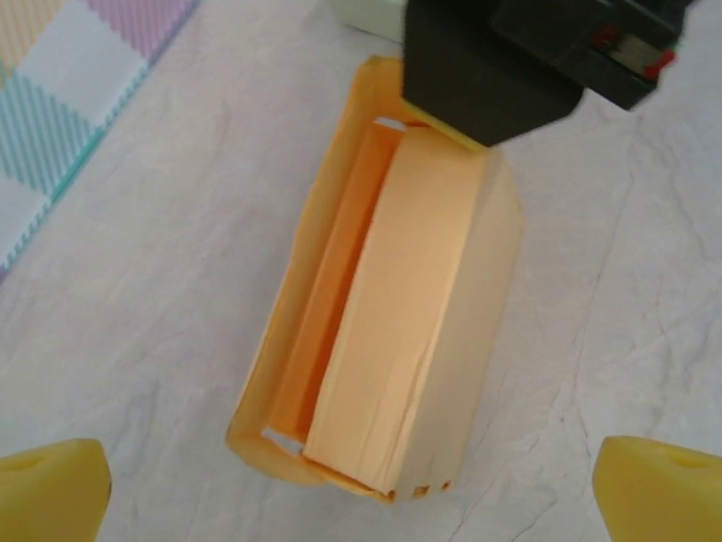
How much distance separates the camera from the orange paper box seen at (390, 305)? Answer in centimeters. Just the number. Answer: 17.9
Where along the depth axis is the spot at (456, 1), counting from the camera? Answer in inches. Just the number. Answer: 5.4
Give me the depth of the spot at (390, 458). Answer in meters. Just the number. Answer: 0.161
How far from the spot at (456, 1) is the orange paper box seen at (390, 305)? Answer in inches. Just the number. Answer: 3.9
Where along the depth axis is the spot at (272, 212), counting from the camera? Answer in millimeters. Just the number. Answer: 354
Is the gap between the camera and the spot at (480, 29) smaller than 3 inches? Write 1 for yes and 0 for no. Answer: 0
